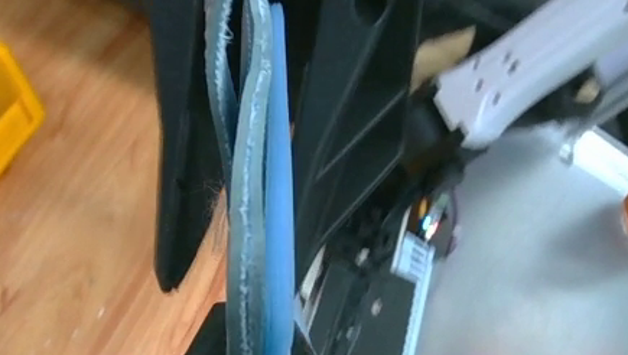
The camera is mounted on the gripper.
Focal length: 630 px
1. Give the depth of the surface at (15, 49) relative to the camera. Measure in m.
0.554
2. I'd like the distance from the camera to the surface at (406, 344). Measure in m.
0.591
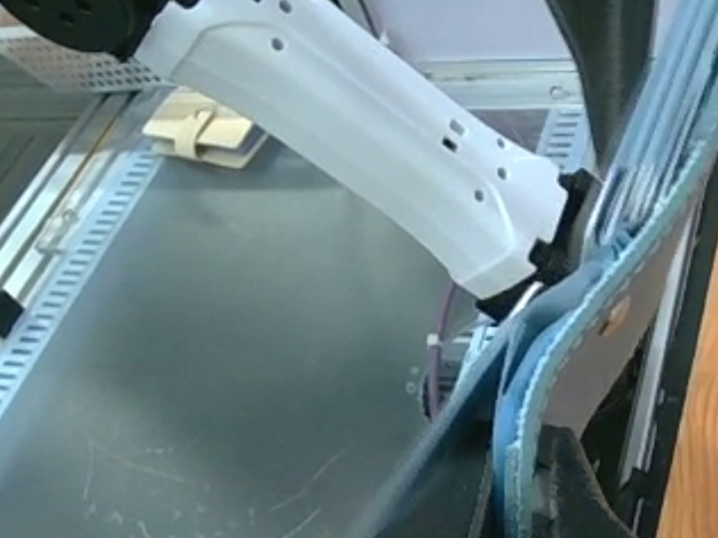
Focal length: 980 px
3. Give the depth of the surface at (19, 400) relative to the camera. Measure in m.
0.760
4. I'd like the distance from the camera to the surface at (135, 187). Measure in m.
0.880
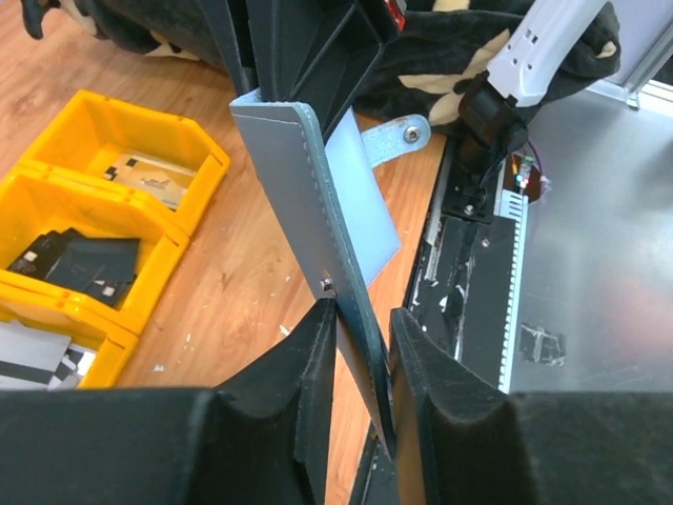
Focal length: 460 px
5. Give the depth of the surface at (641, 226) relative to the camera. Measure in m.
0.625
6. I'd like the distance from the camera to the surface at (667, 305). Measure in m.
0.565
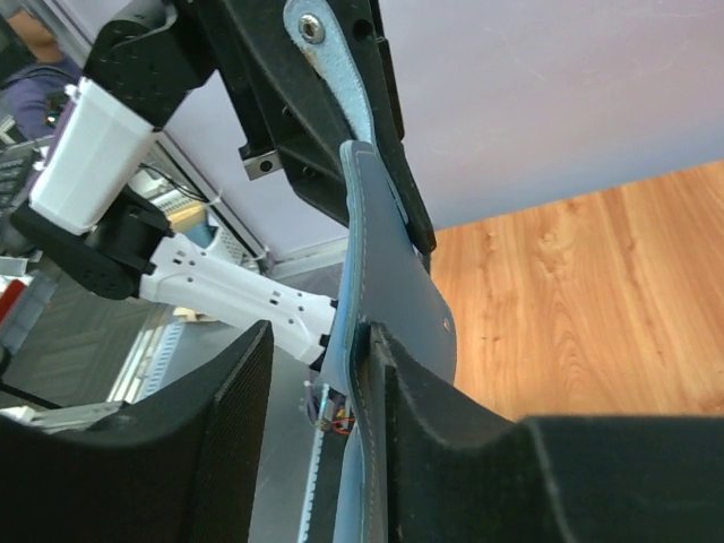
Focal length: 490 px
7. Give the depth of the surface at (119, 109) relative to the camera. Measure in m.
0.304
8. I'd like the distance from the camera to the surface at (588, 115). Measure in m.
0.637
